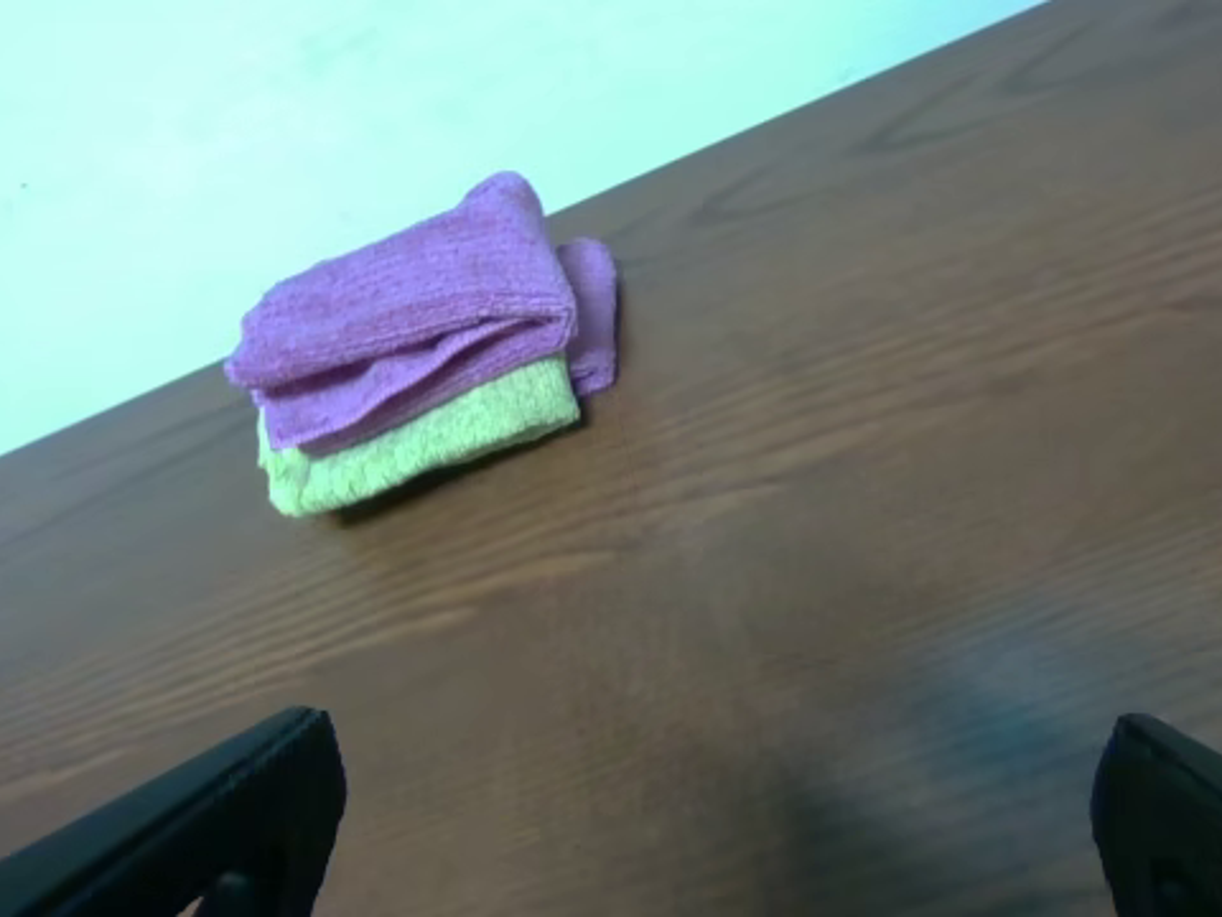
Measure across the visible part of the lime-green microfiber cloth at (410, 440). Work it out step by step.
Real size ≈ 14.1 cm
Edges: (268, 473), (575, 402)
Size in the image = √((575 - 268)² + (473 - 402)²) = 315 px
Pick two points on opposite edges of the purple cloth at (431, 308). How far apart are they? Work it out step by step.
Real size ≈ 19.3 cm
Edges: (233, 354), (615, 267)
Size in the image = √((615 - 233)² + (354 - 267)²) = 392 px
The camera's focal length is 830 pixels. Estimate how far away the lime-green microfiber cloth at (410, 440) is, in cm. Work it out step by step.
Distance from the camera = focal length × real size / size in the image = 830 × 14.1 / 315 = 37.2 cm
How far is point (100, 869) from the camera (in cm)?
6.1
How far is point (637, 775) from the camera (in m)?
0.257
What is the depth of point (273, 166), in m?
0.549
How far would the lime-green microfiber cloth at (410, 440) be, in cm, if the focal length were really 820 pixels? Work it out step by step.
Distance from the camera = focal length × real size / size in the image = 820 × 14.1 / 315 = 36.7 cm
